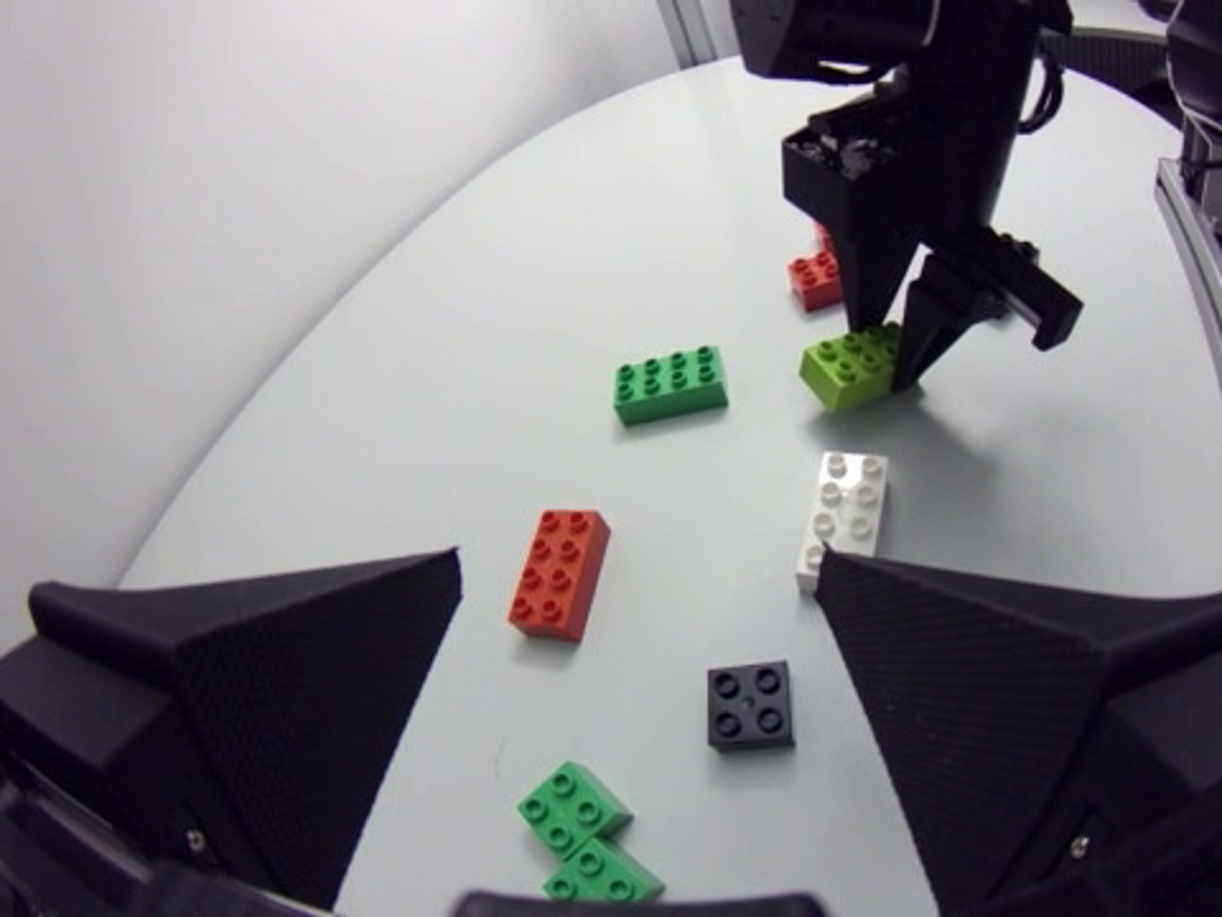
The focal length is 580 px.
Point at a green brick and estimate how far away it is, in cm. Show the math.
Location: (670, 385)
Opposite edges: (614, 396), (724, 374)
Apparent size = √((724 - 614)² + (396 - 374)²) = 112 px
Physical size ≈ 6.3 cm
Depth = focal length × physical size / apparent size = 580 × 6.3 / 112 = 32.6 cm
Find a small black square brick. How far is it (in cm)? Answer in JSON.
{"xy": [749, 689], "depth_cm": 19.8}
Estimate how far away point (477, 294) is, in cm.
52.6
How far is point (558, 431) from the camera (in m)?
0.357
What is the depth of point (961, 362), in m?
0.286
